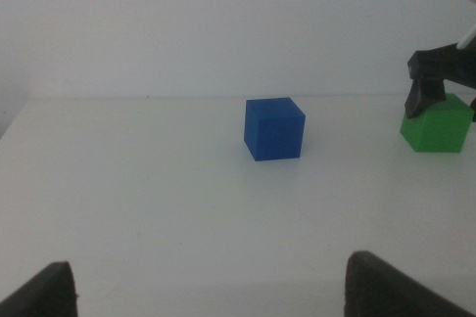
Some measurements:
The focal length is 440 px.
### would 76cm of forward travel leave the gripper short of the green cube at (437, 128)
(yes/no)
no

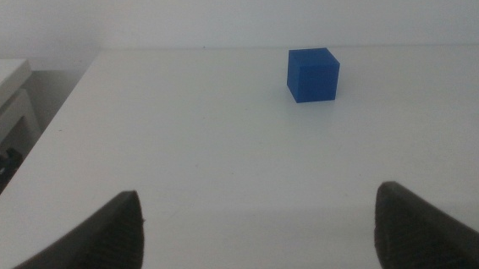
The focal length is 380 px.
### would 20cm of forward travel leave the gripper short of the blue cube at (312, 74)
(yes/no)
yes

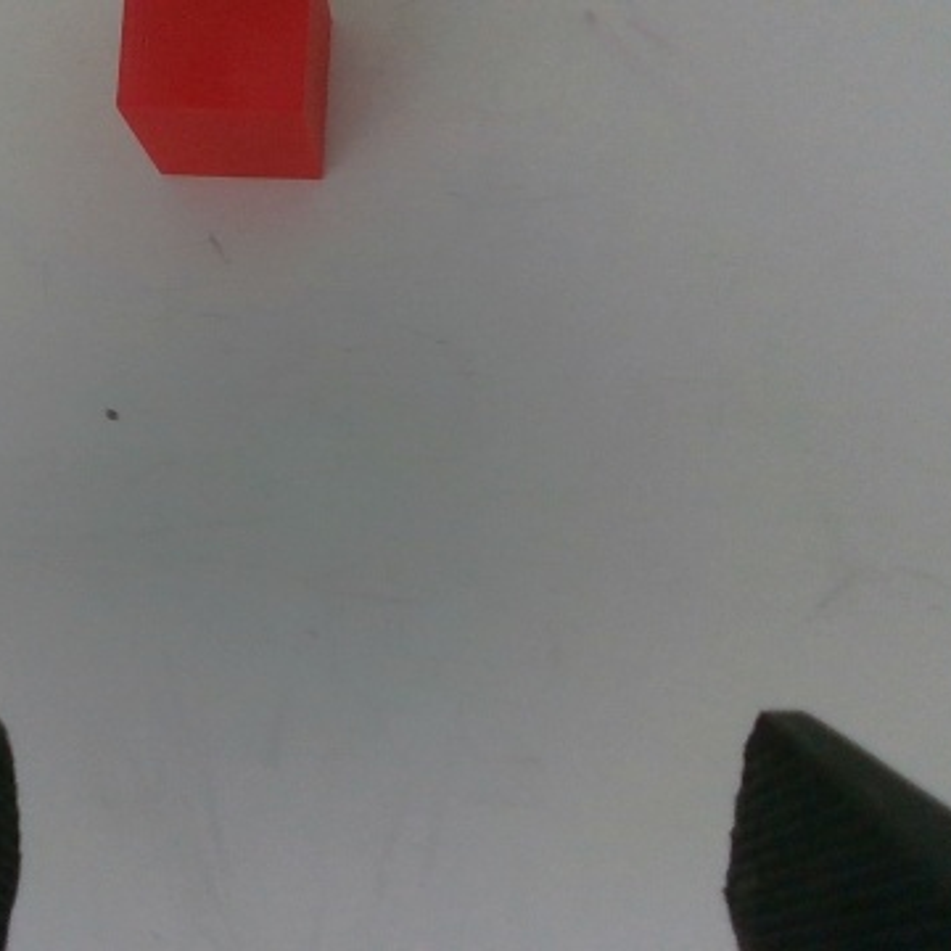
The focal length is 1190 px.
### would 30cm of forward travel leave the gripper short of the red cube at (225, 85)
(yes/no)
no

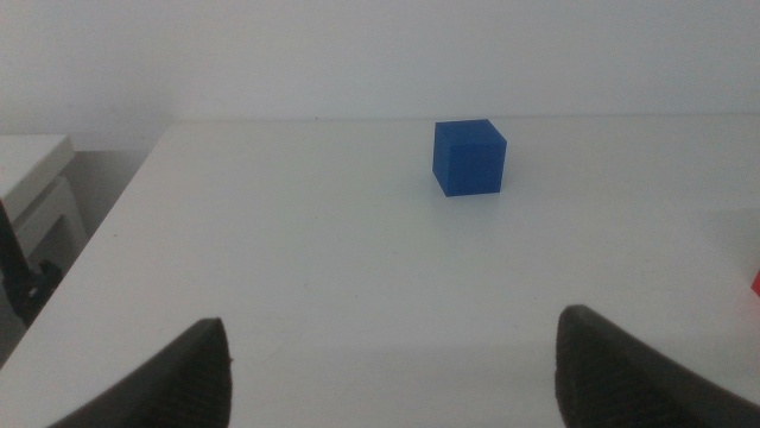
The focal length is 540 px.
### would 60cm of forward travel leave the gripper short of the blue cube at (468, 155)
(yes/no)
no

